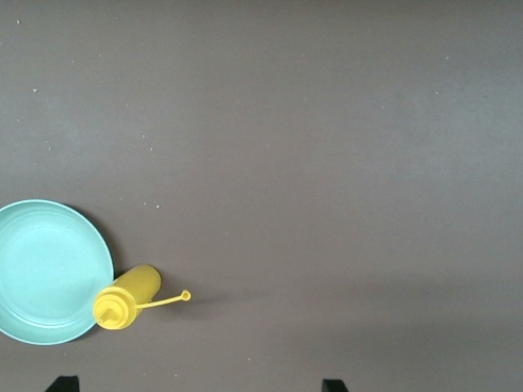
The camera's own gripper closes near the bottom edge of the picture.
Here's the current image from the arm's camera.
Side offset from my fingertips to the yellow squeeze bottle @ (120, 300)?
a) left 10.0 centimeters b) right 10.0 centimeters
a

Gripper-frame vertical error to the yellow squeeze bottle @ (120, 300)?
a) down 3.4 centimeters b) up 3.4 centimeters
a

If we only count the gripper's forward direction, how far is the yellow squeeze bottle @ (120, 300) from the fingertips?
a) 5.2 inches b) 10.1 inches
b

